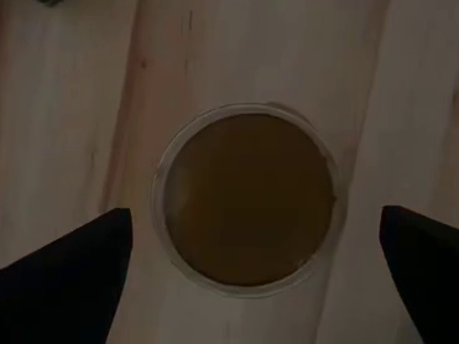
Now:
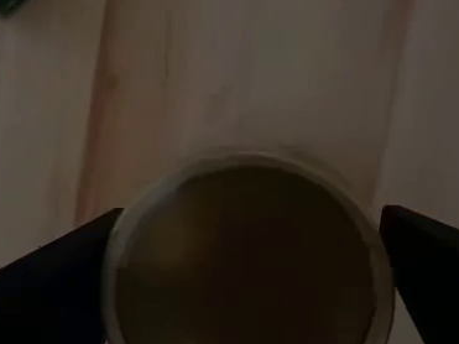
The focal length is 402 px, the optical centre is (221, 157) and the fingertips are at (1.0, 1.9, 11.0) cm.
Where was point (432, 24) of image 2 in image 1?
[404, 21]
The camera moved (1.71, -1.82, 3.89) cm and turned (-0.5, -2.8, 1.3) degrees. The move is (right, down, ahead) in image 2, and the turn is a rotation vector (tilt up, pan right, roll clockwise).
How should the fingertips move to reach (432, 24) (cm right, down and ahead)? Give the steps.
In image 1: (404, 21)
Lens distortion: small, but the shift is too small to rely on once the turn is undone
Depth ≈ 18.2 cm
Right of the camera = (x - centre x) · depth / focal length = (432 - 221) · 18.2 / 402 = 9.6 cm
Down from the camera = (y - centre y) · depth / focal length = (24 - 157) · 18.2 / 402 = -6.0 cm
Offset = (right, down, depth) - fingertips = (9.6, -6.0, 18.2) - (1.0, 1.9, 11.0) = (8.6, -7.9, 7.2) cm
Between the fingers? no
